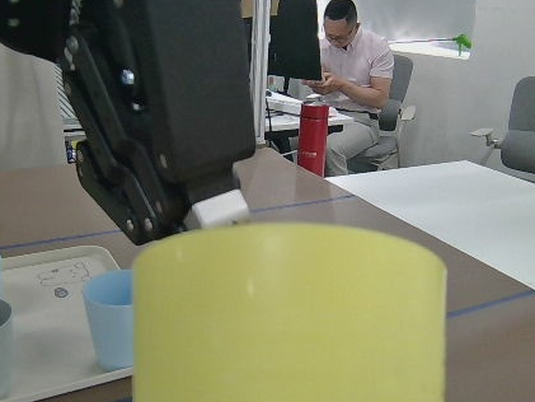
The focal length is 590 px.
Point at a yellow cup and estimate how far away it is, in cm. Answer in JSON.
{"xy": [290, 339], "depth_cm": 12.8}
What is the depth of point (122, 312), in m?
0.554
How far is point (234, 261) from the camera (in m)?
0.132
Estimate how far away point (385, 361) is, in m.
0.133
